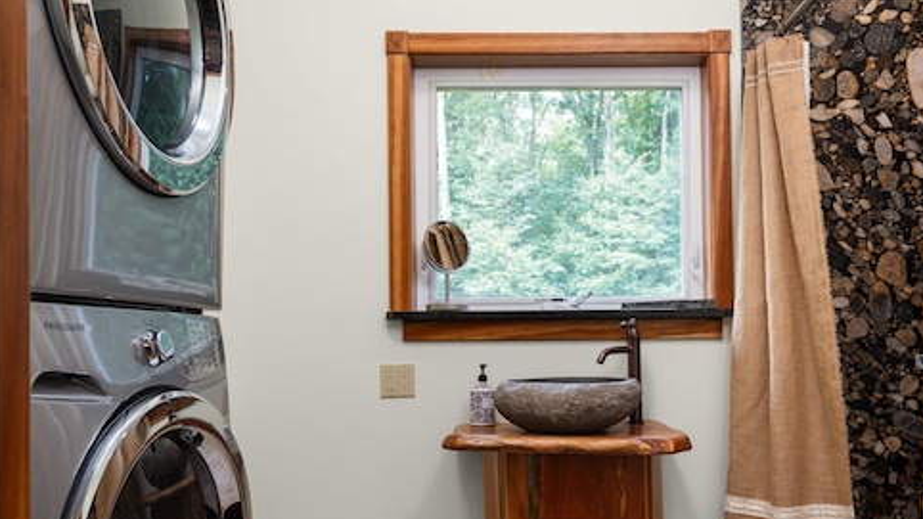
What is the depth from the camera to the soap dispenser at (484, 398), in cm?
236.1
